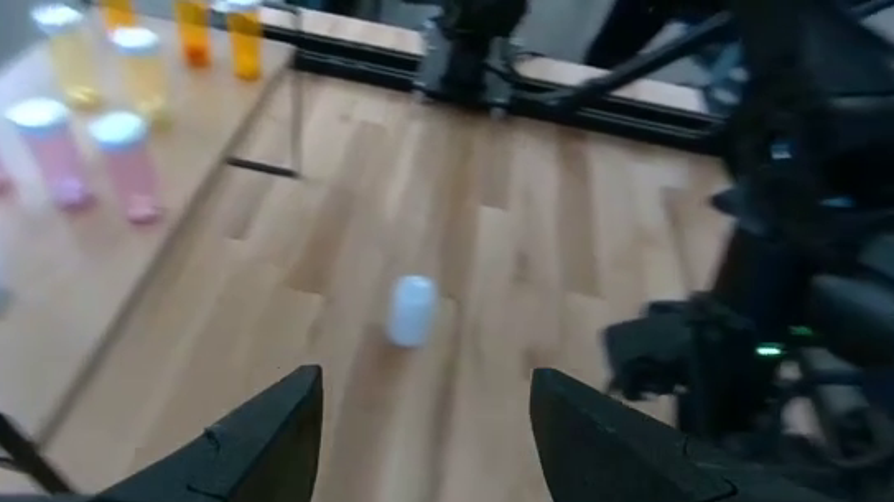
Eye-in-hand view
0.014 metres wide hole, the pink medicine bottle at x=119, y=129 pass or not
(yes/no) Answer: no
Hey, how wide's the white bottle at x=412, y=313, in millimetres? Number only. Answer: 37
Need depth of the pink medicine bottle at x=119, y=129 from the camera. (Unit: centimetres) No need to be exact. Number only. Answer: 28
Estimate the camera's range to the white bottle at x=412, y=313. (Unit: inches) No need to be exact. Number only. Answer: 17
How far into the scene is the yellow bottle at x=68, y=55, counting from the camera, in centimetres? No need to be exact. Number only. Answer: 36
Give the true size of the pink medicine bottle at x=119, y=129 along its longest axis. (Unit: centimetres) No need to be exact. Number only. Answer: 6
